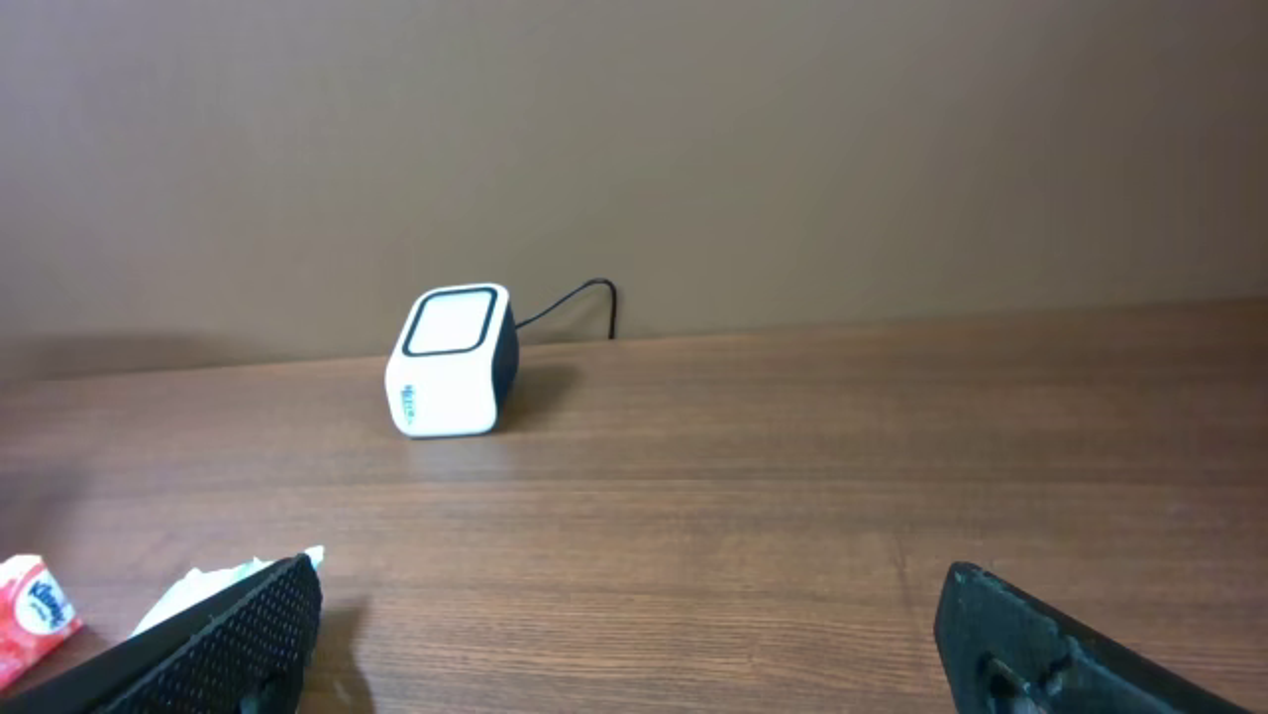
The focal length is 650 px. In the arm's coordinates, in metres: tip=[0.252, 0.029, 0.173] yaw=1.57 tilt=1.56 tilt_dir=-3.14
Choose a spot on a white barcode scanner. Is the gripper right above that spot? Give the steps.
White barcode scanner: at (456, 356)
Spot straight below the gripper: below the picture
Offset right in the picture ~ -0.155 m
Offset up in the picture ~ 0.384 m
Picture right, in the arm's axes = (cos(yaw), sin(yaw)) = (cos(1.57), sin(1.57)) = (0.001, 1.000)
Picture up, in the arm's axes = (-sin(yaw), cos(yaw)) = (-1.000, 0.001)
Move = offset right * picture right + offset up * picture up = -0.155 * (0.001, 1.000) + 0.384 * (-1.000, 0.001) = (-0.384, -0.155) m
New position = tip + move = (0.252, 0.029) + (-0.384, -0.155) = (-0.132, -0.126) m
Length of the move = sqrt((-0.384)**2 + (-0.155)**2) = 0.414 m
Lined up (within 0.02 m)? 0.414 >= 0.02, so no
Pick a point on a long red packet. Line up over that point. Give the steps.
Long red packet: at (36, 611)
Spot straight below the gripper: below the picture
Offset right in the picture ~ -0.347 m
Offset up in the picture ~ 0.180 m
Picture right, in the arm's axes = (cos(yaw), sin(yaw)) = (cos(1.57), sin(1.57)) = (0.001, 1.000)
Picture up, in the arm's axes = (-sin(yaw), cos(yaw)) = (-1.000, 0.001)
Move = offset right * picture right + offset up * picture up = -0.347 * (0.001, 1.000) + 0.180 * (-1.000, 0.001) = (-0.180, -0.347) m
New position = tip + move = (0.252, 0.029) + (-0.180, -0.347) = (0.072, -0.318) m
Length of the move = sqrt((-0.180)**2 + (-0.347)**2) = 0.391 m
Already lined up (within 0.02 m)? 0.391 >= 0.02, so no
